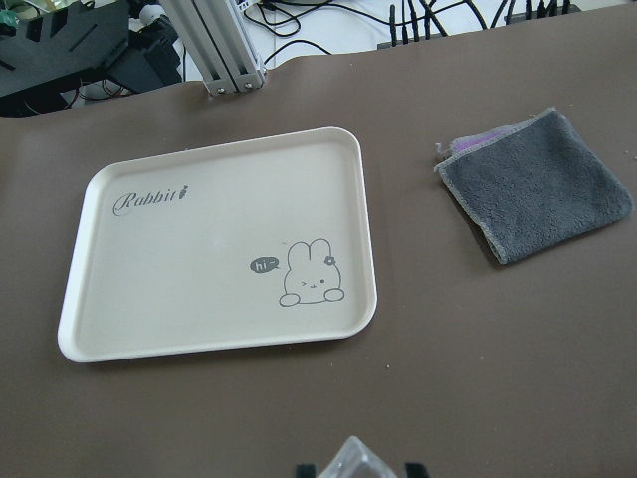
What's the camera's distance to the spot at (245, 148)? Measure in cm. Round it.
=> 50 cm
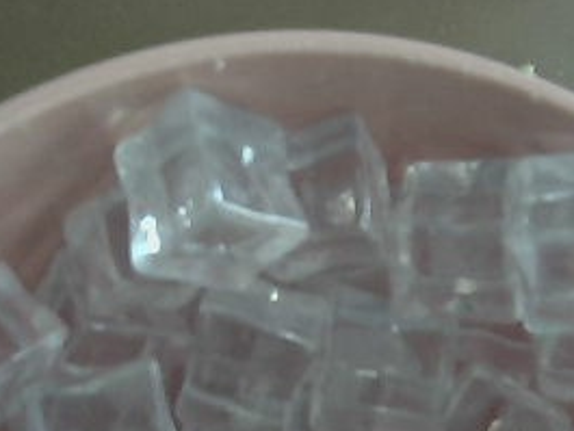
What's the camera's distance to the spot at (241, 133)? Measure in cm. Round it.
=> 18 cm
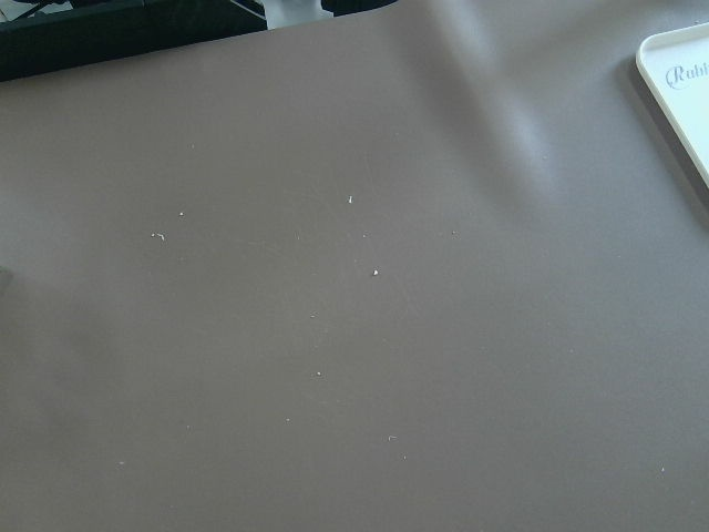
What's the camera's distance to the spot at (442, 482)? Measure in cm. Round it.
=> 39 cm
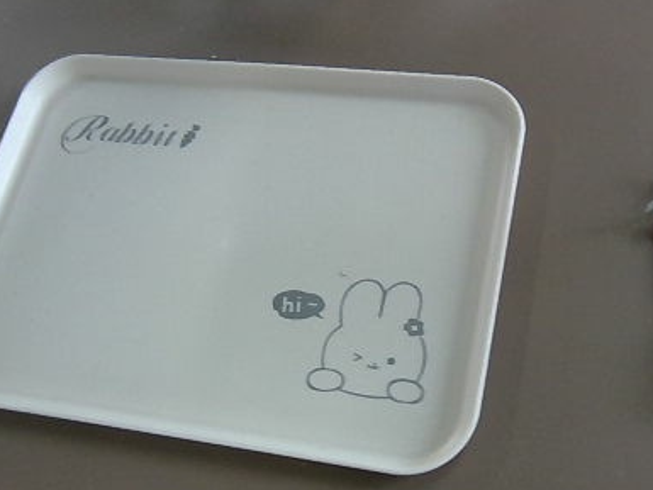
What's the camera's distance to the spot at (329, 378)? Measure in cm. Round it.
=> 39 cm
